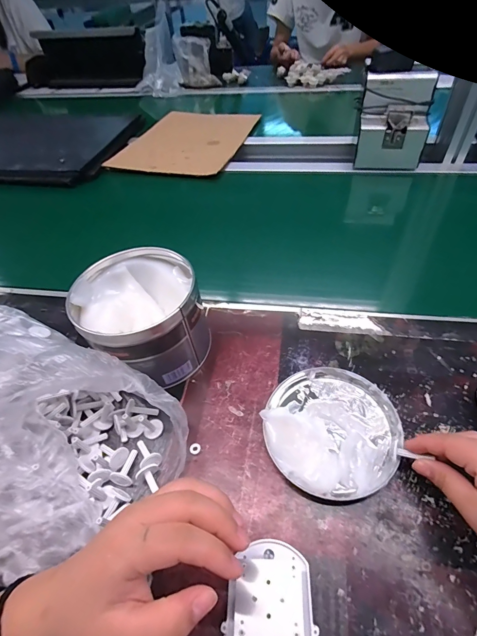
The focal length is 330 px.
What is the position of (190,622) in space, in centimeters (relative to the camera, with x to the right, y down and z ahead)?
(-2.5, 16.0, 16.7)

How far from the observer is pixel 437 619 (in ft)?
0.724

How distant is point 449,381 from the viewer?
34.2cm

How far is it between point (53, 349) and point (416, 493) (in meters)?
0.340

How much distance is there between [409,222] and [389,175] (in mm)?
217

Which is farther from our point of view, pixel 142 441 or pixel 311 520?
pixel 142 441

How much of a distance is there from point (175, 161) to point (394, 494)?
0.770 meters

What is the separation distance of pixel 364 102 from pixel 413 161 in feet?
0.482

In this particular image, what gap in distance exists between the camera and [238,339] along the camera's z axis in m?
0.409

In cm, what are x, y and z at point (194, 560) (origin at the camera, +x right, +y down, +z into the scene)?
(-2.3, 12.9, 16.9)

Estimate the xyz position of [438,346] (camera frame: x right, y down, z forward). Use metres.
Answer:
(0.233, 0.034, 0.373)

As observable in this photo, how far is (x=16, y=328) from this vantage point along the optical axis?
1.118ft

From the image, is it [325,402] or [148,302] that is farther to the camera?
[148,302]

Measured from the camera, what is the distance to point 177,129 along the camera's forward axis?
36.08 inches

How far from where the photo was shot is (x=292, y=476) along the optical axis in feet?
0.937

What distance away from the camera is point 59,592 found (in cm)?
18.6

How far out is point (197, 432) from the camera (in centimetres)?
33.3

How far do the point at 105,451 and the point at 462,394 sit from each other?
0.370m

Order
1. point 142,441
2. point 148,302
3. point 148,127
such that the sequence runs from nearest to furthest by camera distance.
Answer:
1. point 142,441
2. point 148,302
3. point 148,127

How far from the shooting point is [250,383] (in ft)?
1.192

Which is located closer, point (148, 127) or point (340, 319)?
point (340, 319)

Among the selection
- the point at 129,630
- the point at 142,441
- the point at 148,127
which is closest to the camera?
the point at 129,630

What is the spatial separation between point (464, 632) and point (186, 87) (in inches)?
54.39
